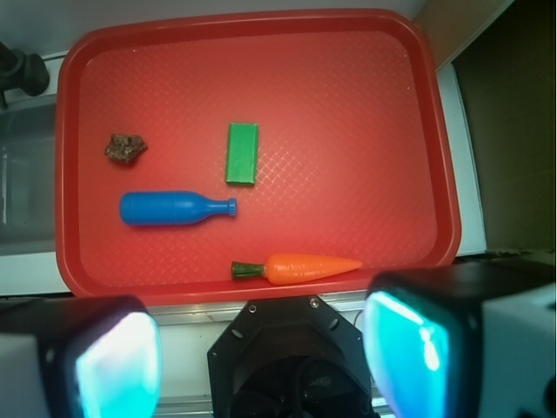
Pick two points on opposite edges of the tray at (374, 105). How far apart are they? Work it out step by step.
Real span ≈ 39.4 cm
Edge pixels: (56, 172), (448, 140)
Apparent span = √((448 − 56)² + (172 − 140)²) = 393 px
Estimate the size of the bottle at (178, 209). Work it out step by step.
Real span ≈ 10.9 cm
Edge pixels: (120, 209), (237, 209)
Apparent span = 237 − 120 = 117 px
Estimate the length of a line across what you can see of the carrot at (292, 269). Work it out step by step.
Real span ≈ 11.6 cm
Edge pixels: (231, 269), (353, 269)
Apparent span = 353 − 231 = 122 px
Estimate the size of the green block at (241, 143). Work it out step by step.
Real span ≈ 6.1 cm
Edge pixels: (240, 184), (243, 122)
Apparent span = √((243 − 240)² + (184 − 122)²) = 62 px
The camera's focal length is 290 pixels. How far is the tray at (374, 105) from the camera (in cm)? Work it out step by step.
Depth = focal length × real span ÷ apparent span = 290 × 39.4 ÷ 393 = 29.1 cm
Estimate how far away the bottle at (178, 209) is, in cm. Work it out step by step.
Depth = focal length × real span ÷ apparent span = 290 × 10.9 ÷ 117 = 27.0 cm
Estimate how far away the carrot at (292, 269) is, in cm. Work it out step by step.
Depth = focal length × real span ÷ apparent span = 290 × 11.6 ÷ 122 = 27.6 cm
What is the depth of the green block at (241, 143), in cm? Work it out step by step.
Depth = focal length × real span ÷ apparent span = 290 × 6.1 ÷ 62 = 28.5 cm
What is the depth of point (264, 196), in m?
0.287
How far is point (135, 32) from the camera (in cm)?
28.8
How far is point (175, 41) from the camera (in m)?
0.298
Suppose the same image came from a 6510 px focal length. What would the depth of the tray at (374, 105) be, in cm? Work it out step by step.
Depth = focal length × real span ÷ apparent span = 6510 × 39.4 ÷ 393 = 652.7 cm
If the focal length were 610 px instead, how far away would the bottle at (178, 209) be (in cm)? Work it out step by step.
Depth = focal length × real span ÷ apparent span = 610 × 10.9 ÷ 117 = 56.8 cm
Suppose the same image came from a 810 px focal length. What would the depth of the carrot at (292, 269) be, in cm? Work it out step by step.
Depth = focal length × real span ÷ apparent span = 810 × 11.6 ÷ 122 = 77.0 cm
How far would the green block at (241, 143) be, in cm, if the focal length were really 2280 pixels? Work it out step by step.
Depth = focal length × real span ÷ apparent span = 2280 × 6.1 ÷ 62 = 224.3 cm
